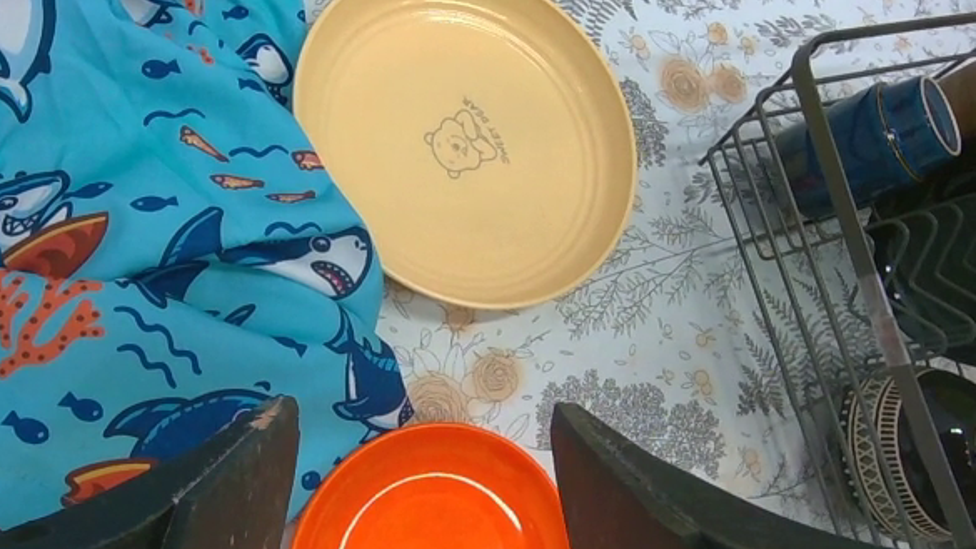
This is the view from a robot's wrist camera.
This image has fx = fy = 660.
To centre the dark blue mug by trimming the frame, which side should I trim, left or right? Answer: left
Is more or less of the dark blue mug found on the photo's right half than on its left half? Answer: more
